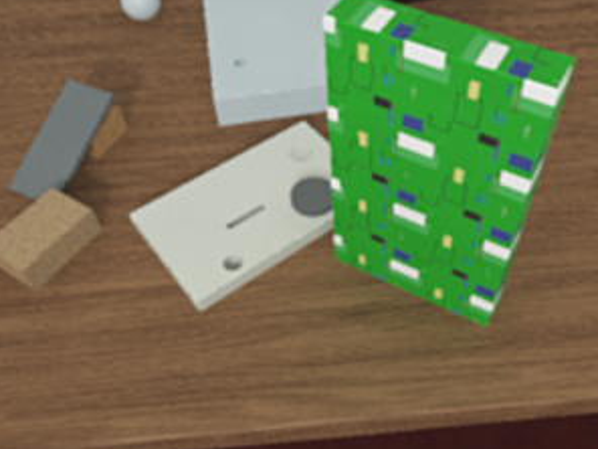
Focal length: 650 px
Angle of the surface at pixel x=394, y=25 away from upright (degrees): 89
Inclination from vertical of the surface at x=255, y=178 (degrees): 90
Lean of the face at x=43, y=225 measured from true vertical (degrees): 90
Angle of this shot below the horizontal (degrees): 51
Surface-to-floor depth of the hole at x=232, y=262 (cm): 1
